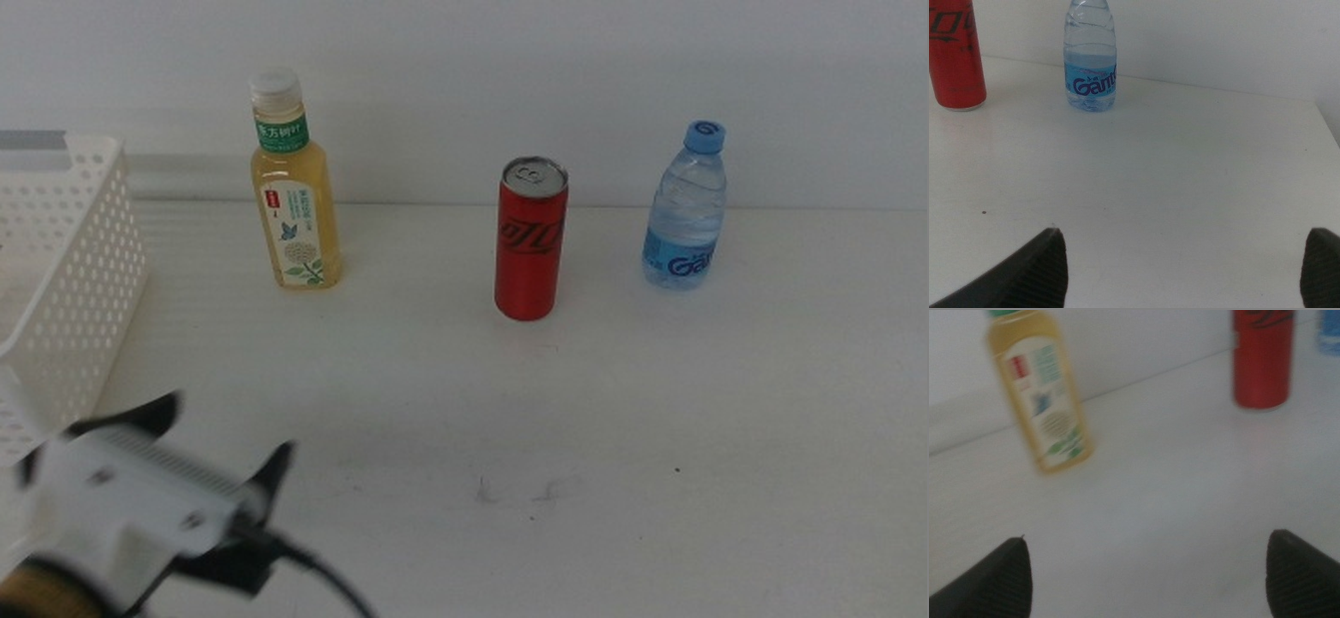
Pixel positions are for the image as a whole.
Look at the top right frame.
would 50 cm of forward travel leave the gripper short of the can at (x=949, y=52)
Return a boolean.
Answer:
False
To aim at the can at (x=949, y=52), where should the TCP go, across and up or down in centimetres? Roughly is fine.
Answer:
Left 24 cm, up 3 cm.
